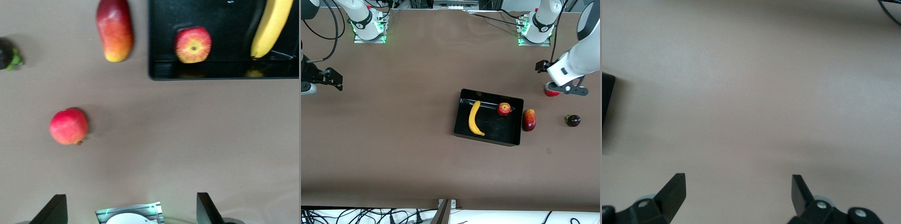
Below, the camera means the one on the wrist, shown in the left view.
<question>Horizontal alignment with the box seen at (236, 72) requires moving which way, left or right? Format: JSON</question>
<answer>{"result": "right"}</answer>
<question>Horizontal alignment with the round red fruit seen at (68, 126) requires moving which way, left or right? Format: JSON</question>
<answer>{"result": "left"}</answer>
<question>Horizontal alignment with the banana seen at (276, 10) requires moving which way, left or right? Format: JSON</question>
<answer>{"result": "right"}</answer>
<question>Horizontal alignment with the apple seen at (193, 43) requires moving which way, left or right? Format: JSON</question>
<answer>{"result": "right"}</answer>
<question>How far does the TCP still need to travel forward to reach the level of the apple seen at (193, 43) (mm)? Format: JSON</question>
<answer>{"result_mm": 236}</answer>
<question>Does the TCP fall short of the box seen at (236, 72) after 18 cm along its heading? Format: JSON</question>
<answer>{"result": true}</answer>
